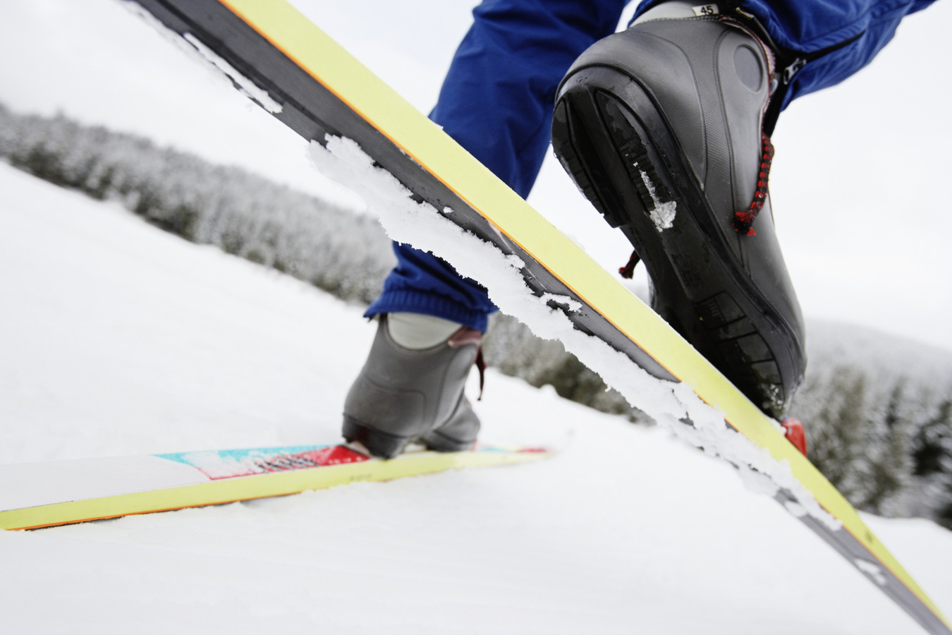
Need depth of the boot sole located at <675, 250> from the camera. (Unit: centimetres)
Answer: 37.9
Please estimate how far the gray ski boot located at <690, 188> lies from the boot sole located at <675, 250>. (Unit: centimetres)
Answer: 4.4
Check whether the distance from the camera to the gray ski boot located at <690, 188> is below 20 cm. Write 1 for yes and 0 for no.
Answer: 0
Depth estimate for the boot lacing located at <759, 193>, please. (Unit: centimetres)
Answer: 38.3
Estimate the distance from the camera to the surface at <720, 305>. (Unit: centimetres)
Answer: 40.0
